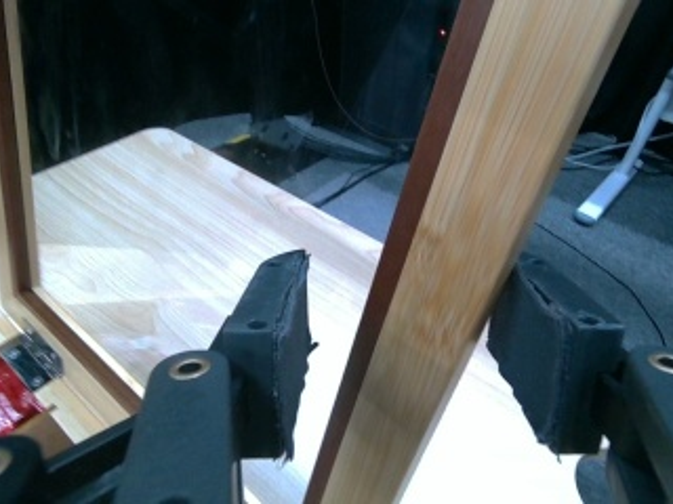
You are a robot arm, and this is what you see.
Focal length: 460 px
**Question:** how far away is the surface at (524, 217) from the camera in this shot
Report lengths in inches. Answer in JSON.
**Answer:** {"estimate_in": 2.8}

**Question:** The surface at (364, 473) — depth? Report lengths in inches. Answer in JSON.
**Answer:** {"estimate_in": 3.9}

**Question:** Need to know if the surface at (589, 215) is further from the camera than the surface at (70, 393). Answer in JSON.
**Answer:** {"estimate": true}

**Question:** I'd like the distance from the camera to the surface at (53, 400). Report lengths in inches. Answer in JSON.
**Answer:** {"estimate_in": 8.3}

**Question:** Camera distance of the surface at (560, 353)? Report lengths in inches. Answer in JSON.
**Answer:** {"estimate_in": 2.7}

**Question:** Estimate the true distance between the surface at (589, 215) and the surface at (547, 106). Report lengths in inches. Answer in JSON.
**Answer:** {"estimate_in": 61.2}

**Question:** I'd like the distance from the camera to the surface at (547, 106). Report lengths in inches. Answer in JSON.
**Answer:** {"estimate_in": 2.6}

